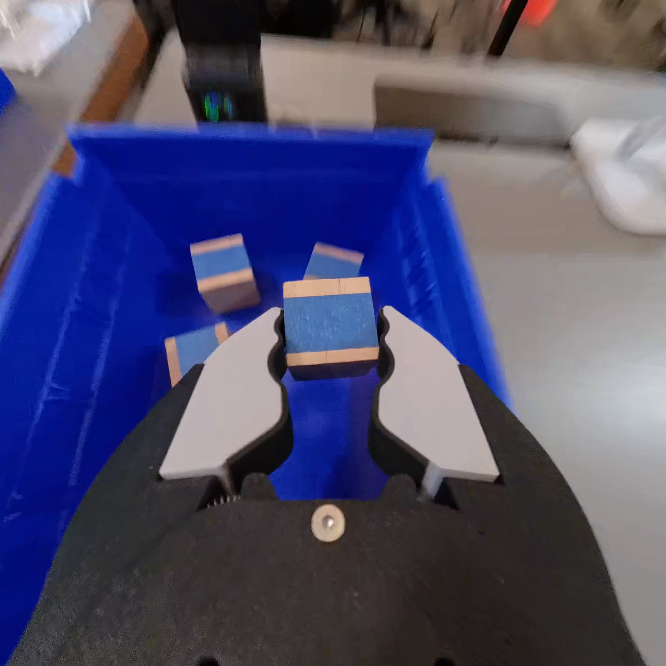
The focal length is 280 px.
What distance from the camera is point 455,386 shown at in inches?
3.33

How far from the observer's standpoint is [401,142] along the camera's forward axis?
0.176 meters

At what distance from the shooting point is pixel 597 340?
0.833 feet

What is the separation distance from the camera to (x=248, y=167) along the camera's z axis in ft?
0.601

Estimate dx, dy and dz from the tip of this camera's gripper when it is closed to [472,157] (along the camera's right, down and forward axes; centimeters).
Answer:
(16.6, -19.8, 18.5)

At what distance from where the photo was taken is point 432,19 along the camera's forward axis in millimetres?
1845

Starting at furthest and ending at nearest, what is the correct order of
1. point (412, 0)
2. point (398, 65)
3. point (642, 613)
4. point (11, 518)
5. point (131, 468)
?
point (412, 0)
point (398, 65)
point (642, 613)
point (11, 518)
point (131, 468)

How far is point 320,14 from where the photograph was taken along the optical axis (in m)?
1.413

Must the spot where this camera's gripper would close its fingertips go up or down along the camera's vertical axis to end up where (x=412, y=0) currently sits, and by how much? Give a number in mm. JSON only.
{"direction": "up", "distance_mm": 2272}

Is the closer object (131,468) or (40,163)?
(131,468)

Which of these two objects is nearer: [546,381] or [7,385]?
[7,385]

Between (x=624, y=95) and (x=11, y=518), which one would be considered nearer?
(x=11, y=518)

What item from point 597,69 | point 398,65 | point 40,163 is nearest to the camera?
point 40,163

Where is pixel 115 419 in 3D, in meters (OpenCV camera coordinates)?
(-0.131, 0.052, 0.169)

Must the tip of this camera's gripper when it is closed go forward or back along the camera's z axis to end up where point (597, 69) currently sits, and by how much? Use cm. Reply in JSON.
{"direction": "forward", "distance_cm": 161.8}

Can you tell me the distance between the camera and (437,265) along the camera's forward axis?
0.167 metres

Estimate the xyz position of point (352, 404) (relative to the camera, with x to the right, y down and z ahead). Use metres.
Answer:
(0.015, 0.054, 0.213)

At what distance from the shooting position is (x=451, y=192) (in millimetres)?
307

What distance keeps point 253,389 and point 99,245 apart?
0.522ft

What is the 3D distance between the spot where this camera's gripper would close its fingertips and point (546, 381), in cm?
20.9

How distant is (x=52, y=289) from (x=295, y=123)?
12.18 inches

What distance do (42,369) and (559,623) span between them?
0.624 ft

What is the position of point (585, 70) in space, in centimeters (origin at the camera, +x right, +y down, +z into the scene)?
(157.5, -163.8, 174.6)

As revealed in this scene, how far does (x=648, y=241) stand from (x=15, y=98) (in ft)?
2.161

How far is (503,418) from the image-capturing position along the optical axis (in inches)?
2.93

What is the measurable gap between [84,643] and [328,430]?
0.172m

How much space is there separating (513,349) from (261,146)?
0.250m
